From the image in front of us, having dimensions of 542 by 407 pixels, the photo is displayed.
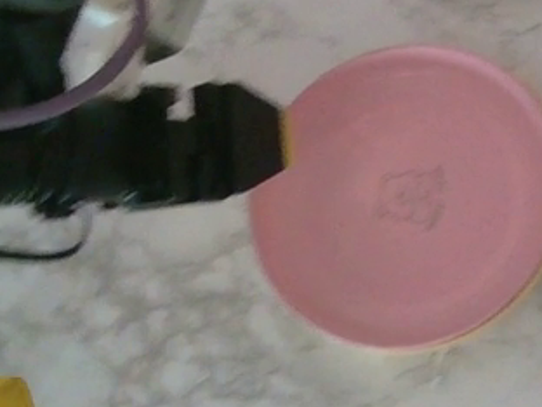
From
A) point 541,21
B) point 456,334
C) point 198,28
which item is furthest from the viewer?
point 198,28

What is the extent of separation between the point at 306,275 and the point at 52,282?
0.823 ft

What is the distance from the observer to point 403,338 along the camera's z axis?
38.8 centimetres

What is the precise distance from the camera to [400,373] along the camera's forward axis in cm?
41.2

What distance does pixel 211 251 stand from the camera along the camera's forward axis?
0.516 m

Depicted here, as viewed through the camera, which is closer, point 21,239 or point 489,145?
point 489,145

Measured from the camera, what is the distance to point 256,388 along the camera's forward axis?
0.458 meters

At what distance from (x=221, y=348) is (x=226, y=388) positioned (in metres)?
0.027

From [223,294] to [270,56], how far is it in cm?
19.4

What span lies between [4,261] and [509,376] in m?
0.438

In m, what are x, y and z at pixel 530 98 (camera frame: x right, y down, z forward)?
(0.157, -0.063, 0.394)

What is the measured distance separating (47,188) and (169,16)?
11.7 centimetres

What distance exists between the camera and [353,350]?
43.2 cm

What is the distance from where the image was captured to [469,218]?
0.406m

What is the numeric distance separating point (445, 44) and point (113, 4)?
0.753 feet

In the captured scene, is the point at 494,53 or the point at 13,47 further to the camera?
the point at 494,53

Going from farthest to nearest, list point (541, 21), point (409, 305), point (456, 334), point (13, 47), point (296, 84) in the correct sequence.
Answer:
point (296, 84) > point (541, 21) > point (409, 305) > point (456, 334) > point (13, 47)

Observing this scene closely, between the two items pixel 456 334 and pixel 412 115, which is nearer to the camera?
pixel 456 334

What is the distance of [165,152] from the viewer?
345mm

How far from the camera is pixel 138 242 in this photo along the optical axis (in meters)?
0.554

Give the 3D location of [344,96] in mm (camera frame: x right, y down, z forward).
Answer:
(51, -73, 464)

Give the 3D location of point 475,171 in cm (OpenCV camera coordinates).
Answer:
(12.7, -2.0, 41.4)

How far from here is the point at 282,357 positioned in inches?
17.96
